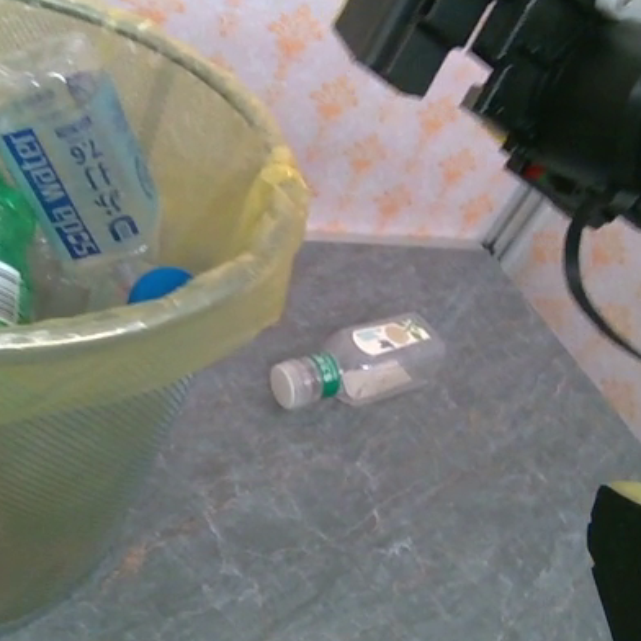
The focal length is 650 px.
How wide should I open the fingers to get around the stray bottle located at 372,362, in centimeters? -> The physical width of the stray bottle located at 372,362 comes out to 7.3 cm.
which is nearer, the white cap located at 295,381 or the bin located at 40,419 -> Looking at the white cap located at 295,381 and the bin located at 40,419, the camera sits closer to the bin.
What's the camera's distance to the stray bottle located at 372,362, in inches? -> Along the camera's viewing axis, the stray bottle located at 372,362 is 22.2 in out.
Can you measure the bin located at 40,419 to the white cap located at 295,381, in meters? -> Measured in 3D, the distance from the bin located at 40,419 to the white cap located at 295,381 is 0.333 m.
